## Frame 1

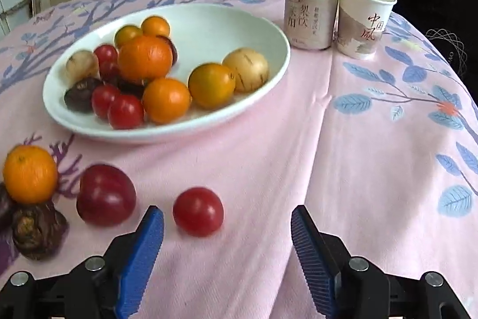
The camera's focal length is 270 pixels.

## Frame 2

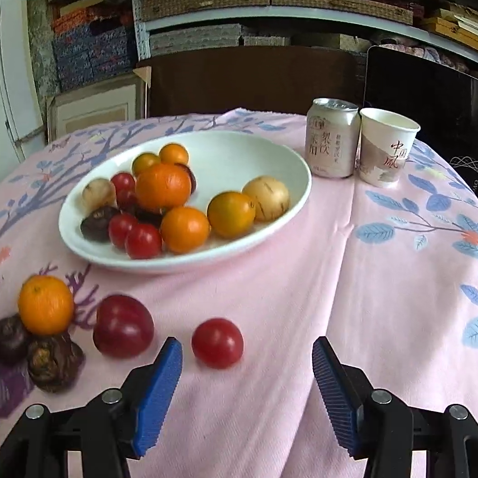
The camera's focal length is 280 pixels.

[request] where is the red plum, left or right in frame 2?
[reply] Left.
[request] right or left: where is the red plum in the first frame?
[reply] Left.
